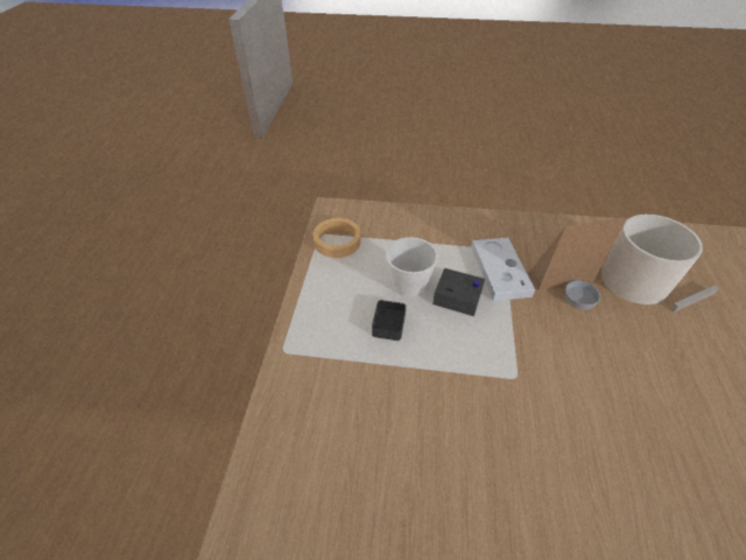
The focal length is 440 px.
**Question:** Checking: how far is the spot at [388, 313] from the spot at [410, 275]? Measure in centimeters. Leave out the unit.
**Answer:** 8.0

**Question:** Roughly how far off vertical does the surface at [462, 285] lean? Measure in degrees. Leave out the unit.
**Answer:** 90

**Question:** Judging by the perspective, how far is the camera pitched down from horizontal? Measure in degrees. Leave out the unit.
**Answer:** 47

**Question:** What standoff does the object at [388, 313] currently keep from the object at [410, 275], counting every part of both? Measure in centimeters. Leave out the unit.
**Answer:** 3.0

